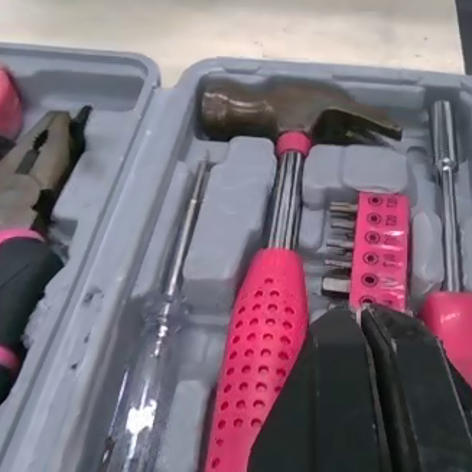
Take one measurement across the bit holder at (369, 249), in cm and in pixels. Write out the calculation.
Actual size ≈ 2.5 cm
Edges: (327, 246), (409, 253)
Apparent size = sqrt((409 - 327)^2 + (253 - 246)^2) = 82 px
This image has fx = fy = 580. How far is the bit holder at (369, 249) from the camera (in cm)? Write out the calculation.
Distance = focal length * actual size / apparent size = 580 * 2.5 / 82 = 17.7 cm
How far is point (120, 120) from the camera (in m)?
0.20
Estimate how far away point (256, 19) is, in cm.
27.8
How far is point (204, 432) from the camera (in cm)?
14.5
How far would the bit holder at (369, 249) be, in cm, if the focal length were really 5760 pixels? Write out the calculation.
Distance = focal length * actual size / apparent size = 5760 * 2.5 / 82 = 175.6 cm
